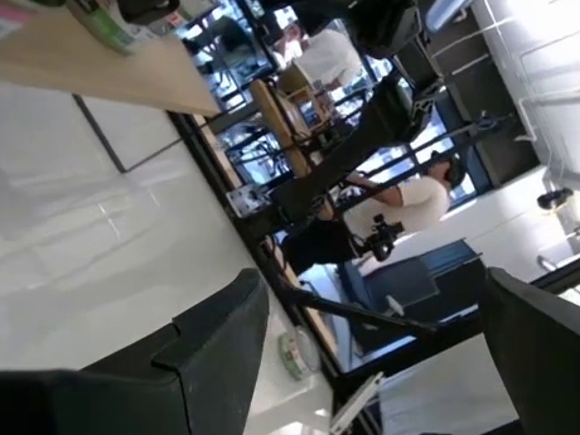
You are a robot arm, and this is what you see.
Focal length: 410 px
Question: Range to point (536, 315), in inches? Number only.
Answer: 2.9

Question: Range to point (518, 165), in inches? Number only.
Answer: 150.6

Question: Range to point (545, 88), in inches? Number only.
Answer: 127.0

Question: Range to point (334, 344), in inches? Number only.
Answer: 36.1

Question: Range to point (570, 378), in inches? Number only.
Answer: 2.5

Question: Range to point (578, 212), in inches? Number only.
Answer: 134.5

